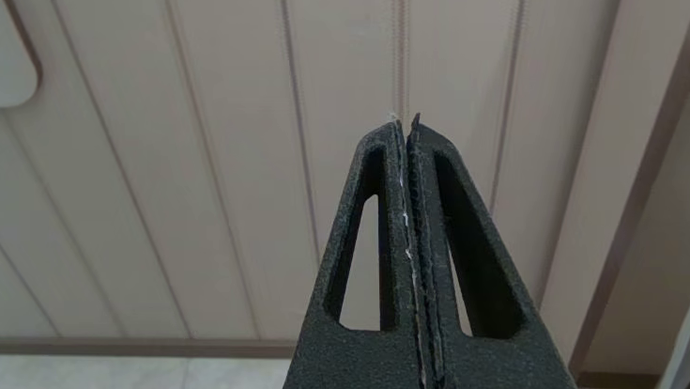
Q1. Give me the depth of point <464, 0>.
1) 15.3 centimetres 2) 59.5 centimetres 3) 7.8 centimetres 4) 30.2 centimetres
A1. 2) 59.5 centimetres

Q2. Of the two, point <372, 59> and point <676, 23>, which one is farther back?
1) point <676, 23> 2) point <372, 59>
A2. 2) point <372, 59>

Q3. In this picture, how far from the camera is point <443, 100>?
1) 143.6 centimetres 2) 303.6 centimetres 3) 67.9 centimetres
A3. 3) 67.9 centimetres

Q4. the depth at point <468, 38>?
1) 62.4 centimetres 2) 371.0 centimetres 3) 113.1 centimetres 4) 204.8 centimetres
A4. 1) 62.4 centimetres

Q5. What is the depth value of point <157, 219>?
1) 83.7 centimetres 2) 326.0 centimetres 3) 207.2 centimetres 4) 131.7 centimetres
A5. 1) 83.7 centimetres

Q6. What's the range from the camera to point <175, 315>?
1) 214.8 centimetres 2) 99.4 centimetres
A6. 2) 99.4 centimetres

